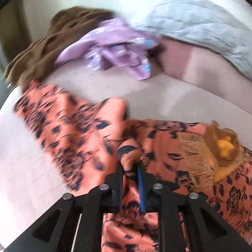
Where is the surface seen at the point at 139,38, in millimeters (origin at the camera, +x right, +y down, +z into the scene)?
(33, -237, 255)

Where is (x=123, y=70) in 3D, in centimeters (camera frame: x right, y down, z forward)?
(-0.8, -16.9, 33.2)

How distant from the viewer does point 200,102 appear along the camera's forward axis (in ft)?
1.043

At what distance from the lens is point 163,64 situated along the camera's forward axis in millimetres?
382

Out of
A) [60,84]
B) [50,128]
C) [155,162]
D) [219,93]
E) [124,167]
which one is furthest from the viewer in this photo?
[219,93]

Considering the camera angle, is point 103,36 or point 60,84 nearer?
point 103,36

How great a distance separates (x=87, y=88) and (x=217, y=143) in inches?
14.25

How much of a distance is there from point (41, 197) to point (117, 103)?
236 mm

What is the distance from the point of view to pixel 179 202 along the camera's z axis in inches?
2.35

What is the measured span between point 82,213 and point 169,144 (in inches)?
8.04

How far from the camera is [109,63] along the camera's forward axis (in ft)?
0.980

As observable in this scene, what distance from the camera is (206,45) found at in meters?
0.226

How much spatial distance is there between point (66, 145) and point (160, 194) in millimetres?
190

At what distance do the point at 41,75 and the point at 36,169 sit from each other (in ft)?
0.915

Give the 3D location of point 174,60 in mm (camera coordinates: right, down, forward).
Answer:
(168, -232, 345)

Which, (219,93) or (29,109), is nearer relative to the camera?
(29,109)

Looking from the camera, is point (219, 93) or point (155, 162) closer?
point (155, 162)

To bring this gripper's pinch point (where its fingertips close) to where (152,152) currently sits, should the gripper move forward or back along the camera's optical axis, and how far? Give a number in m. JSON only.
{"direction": "forward", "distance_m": 0.075}

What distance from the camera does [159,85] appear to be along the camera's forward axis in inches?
12.99

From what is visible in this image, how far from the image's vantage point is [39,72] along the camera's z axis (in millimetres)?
275

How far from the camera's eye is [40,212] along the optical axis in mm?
139

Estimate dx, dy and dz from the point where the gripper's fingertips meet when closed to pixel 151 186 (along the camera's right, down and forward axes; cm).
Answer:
(1.6, 0.0, -5.3)

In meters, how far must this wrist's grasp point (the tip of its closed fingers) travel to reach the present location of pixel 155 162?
0.086

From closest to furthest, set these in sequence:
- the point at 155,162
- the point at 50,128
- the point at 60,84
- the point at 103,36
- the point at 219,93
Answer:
the point at 155,162, the point at 50,128, the point at 103,36, the point at 60,84, the point at 219,93

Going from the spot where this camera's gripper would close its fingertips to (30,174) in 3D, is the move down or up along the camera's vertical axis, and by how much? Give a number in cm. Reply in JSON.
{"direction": "down", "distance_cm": 5.8}

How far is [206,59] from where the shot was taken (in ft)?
0.937

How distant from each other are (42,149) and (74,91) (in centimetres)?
16.9
